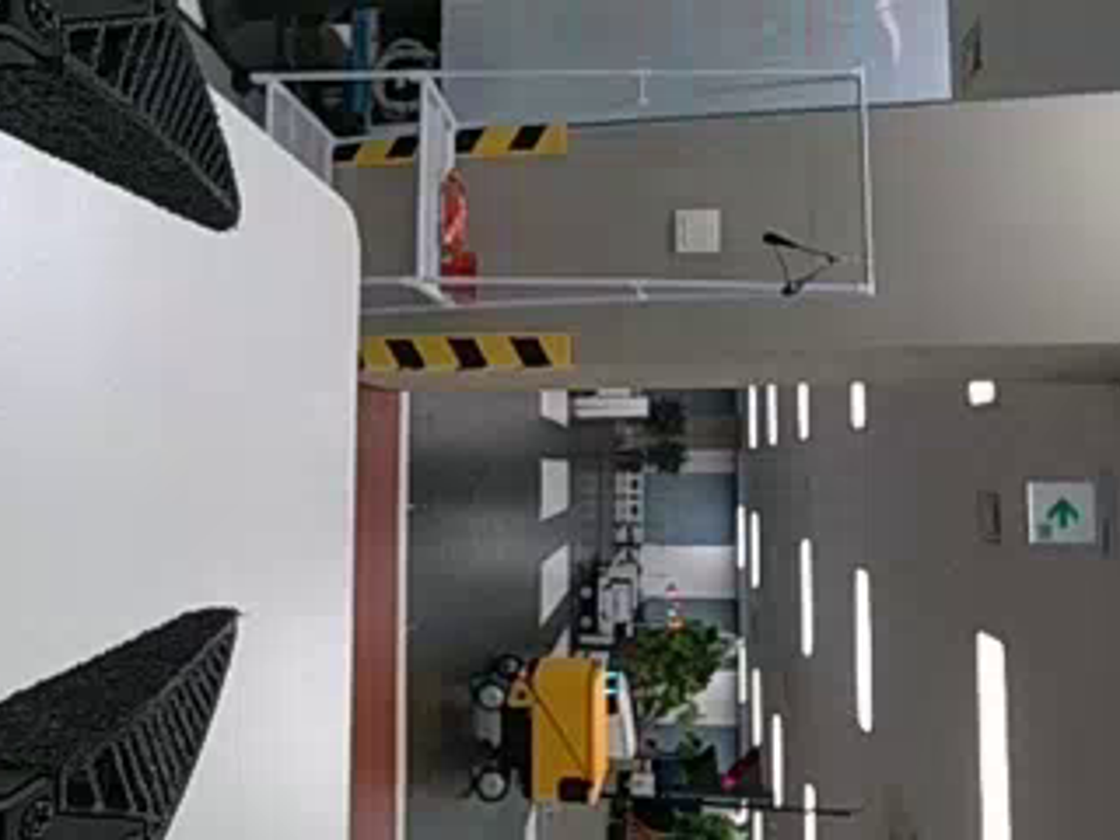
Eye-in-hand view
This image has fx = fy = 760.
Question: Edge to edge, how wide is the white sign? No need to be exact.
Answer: 23 cm

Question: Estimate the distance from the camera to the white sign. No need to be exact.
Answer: 279 cm

